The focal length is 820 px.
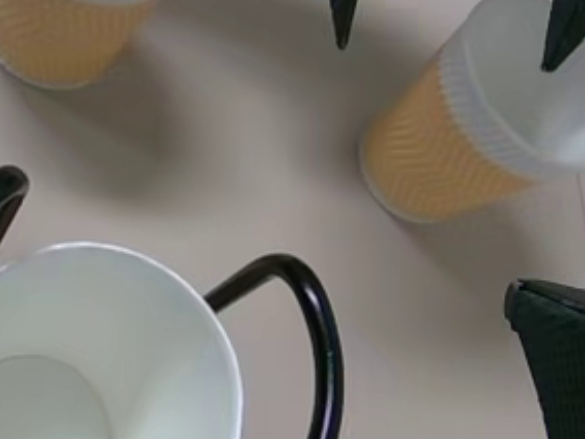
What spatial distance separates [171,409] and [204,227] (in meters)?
0.111

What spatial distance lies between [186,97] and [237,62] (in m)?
0.033

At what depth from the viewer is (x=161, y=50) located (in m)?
0.341

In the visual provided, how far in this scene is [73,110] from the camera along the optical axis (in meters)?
0.311

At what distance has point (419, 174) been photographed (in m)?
0.341

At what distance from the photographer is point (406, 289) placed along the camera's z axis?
36.3 centimetres

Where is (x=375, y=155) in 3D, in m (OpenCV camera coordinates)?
(0.034, -0.027, 0.355)

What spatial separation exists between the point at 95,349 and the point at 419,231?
0.175 metres

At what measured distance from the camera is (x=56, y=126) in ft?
1.001

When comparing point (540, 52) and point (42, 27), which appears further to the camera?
point (540, 52)

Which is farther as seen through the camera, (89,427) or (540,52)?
(540,52)

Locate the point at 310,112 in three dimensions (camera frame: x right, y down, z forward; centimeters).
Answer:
(0.7, -4.8, 36.9)

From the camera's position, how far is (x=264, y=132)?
35.3 cm

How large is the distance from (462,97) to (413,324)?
0.102 metres

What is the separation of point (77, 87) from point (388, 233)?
0.488 ft

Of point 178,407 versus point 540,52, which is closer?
point 178,407

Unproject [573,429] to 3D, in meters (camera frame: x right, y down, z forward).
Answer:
(0.030, 0.023, 0.096)

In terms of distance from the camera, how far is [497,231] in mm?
398

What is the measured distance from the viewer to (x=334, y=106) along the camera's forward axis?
377mm

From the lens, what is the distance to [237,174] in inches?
13.35

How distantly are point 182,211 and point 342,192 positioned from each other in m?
0.078
